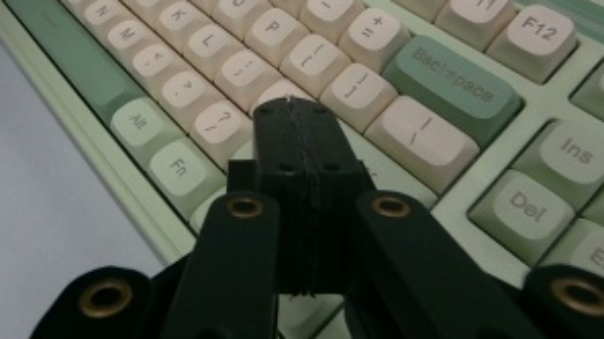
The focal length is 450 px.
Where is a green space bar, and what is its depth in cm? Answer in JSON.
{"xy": [109, 88], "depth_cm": 15.8}
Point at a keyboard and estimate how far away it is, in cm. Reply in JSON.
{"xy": [188, 9], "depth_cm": 17.0}
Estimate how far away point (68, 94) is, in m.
0.167
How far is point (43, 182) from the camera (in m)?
0.176
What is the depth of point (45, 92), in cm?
17.2
